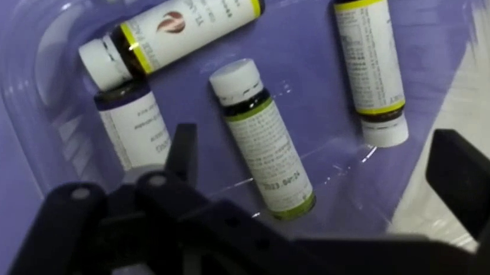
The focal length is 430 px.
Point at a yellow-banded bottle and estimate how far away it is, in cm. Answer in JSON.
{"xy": [371, 62], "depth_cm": 20.6}
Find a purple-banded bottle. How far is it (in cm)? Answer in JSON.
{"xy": [134, 127], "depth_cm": 18.1}
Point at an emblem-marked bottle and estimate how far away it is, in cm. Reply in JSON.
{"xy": [191, 20], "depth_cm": 18.0}
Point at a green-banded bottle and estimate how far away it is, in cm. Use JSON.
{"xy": [270, 150], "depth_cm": 19.7}
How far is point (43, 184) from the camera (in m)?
0.20
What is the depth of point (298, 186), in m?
0.20
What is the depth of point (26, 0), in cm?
18.6
